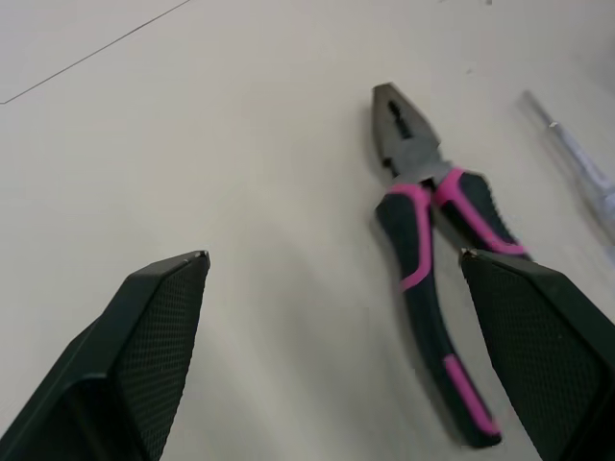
Length of the straight line joining the pliers @ x=413, y=226 and the spot at x=178, y=384 in cm? Number only.
Answer:
11.7
Does the camera see the pliers @ x=413, y=226 from a shorter distance than the spot at x=178, y=384? Write 1 for yes and 0 for no.
Answer:
0
Find the depth of the spot at x=412, y=423. Use cm. Number only.
Answer:
15.1
How far is the spot at x=412, y=423 to the spot at x=448, y=244 in cm? Number only.
Answer:
8.3
